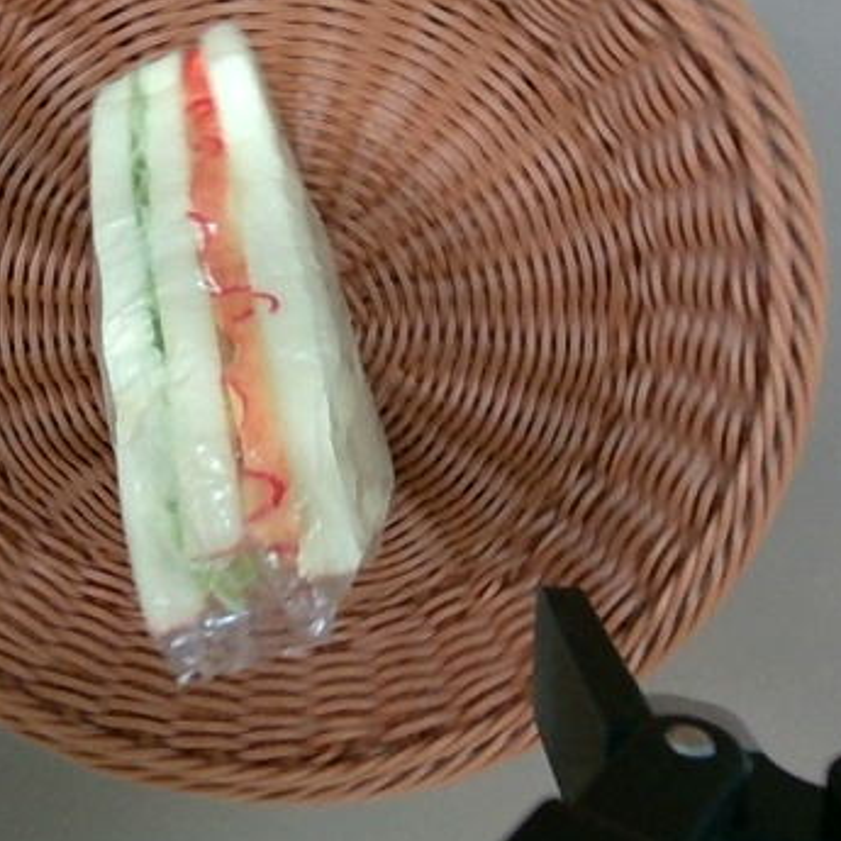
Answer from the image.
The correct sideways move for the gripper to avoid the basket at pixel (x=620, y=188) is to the left.
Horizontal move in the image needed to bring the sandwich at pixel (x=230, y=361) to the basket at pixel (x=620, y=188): right.
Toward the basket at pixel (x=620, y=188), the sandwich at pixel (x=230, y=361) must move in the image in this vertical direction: up.
